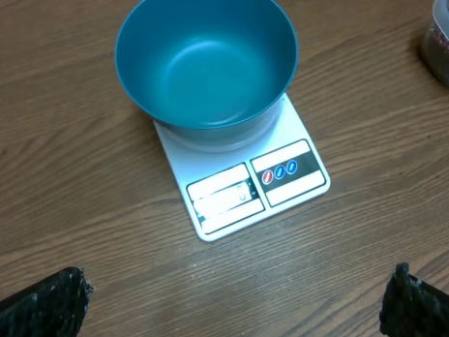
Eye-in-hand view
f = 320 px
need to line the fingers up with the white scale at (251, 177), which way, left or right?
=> Right.
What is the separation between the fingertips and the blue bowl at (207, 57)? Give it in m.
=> Approx. 0.31 metres.
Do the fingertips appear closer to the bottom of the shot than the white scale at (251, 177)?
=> Yes.
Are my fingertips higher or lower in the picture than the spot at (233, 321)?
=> Higher.
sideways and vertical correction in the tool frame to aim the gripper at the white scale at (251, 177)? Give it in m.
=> Right 0.01 metres; down 0.08 metres.
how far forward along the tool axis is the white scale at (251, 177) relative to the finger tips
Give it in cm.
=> Approx. 23 centimetres.
